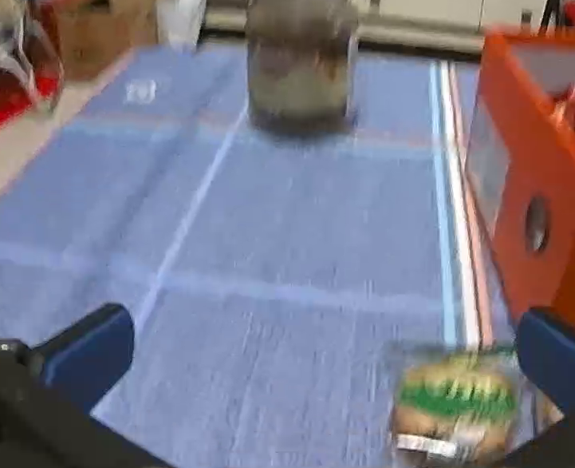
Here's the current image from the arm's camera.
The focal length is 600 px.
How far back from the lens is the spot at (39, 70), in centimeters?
Looks like 145.7 centimeters.
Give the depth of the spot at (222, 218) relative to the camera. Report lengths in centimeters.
35.3 centimeters or so.
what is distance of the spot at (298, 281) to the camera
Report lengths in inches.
It's roughly 12.2 inches from the lens.
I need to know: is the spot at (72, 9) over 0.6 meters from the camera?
yes
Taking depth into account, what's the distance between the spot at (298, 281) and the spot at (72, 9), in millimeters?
~1316 millimeters
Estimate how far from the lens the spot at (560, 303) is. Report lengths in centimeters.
About 23.1 centimeters from the camera.
